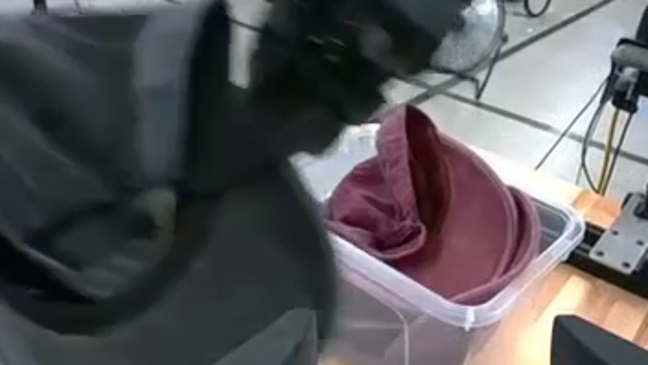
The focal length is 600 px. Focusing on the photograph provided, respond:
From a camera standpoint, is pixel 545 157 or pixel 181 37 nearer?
pixel 181 37

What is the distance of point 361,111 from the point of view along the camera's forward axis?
24.6 cm

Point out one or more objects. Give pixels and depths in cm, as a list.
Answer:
- dark red hat (429, 211): 51.7 cm

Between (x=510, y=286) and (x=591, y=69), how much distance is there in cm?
349.9

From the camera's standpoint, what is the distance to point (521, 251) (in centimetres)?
43.7

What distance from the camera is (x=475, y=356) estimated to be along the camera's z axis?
1.433 feet

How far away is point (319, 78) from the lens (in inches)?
9.56

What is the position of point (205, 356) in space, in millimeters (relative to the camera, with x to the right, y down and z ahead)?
(-48, 72, 246)

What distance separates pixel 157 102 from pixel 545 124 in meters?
2.860

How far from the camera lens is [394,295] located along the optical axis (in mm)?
420

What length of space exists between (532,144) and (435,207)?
2363mm

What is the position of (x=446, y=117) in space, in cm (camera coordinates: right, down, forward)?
(61.2, -32.1, 294.7)

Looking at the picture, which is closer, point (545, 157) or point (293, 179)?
point (293, 179)

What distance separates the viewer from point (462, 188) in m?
0.503

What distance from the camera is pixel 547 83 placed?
3.289m

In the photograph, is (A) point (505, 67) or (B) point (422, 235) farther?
(A) point (505, 67)

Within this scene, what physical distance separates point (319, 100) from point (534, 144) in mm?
2645

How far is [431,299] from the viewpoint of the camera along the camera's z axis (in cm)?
39.6
